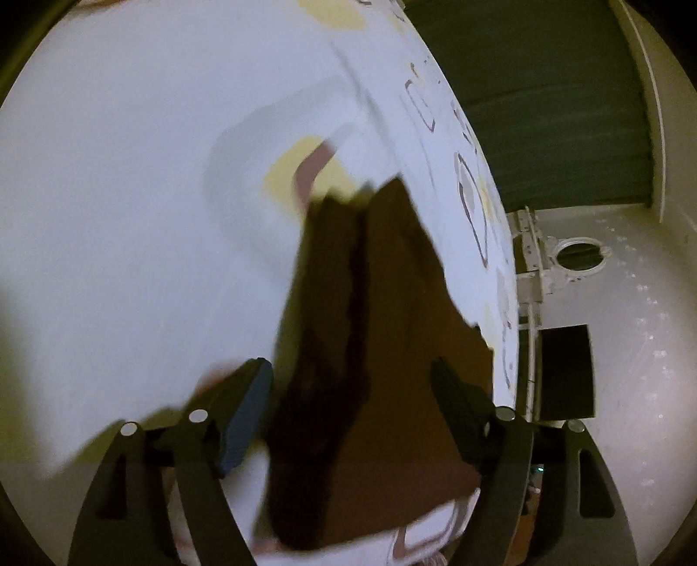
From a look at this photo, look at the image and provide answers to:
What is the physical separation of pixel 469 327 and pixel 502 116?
267.2 centimetres

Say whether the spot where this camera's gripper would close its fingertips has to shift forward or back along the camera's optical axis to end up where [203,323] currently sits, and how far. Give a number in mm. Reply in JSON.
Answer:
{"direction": "back", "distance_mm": 37}

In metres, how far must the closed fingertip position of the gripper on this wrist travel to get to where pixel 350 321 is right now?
0.036

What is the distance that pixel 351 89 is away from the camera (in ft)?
0.692

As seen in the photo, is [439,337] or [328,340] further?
[439,337]

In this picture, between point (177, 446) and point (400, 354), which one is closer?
point (177, 446)

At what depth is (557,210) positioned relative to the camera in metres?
2.467

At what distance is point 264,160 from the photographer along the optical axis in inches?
4.96

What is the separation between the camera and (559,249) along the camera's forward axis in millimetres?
2314

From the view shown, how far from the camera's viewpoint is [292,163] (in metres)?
0.142

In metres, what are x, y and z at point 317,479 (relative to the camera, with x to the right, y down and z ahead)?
(-0.018, 0.103, 0.120)

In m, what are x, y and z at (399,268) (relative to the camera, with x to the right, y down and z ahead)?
(0.039, -0.018, 0.210)

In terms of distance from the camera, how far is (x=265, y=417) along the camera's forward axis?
0.108 meters

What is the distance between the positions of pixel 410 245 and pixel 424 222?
0.230 ft

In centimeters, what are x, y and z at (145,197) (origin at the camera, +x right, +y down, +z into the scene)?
(-8.0, -3.7, 7.6)

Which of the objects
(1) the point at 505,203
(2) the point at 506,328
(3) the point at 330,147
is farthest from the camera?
(1) the point at 505,203

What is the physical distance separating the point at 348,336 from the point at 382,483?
0.112 meters

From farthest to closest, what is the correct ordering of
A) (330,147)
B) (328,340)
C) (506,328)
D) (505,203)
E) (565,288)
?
1. (505,203)
2. (565,288)
3. (506,328)
4. (330,147)
5. (328,340)

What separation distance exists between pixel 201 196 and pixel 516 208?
3.417 metres

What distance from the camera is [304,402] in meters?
0.127

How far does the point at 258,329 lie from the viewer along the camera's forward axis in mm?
114

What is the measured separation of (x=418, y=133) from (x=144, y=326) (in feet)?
1.323

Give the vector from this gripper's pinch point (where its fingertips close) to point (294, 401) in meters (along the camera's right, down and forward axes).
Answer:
(-0.028, 0.019, -0.008)

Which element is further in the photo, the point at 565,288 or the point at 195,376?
the point at 565,288

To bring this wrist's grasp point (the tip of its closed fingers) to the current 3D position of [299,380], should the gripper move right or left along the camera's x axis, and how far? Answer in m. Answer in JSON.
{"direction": "left", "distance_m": 0.025}

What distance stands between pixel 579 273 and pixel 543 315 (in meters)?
0.694

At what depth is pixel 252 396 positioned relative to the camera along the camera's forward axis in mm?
87
